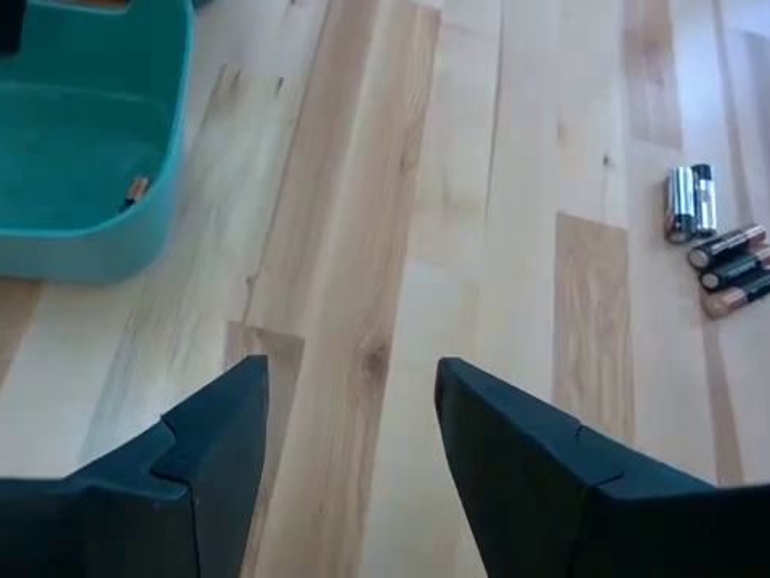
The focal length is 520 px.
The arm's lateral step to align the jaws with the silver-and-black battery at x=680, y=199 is 215 mm right.
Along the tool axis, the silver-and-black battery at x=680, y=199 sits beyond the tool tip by 217 mm.
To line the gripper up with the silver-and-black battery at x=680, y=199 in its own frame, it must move 2 mm up.
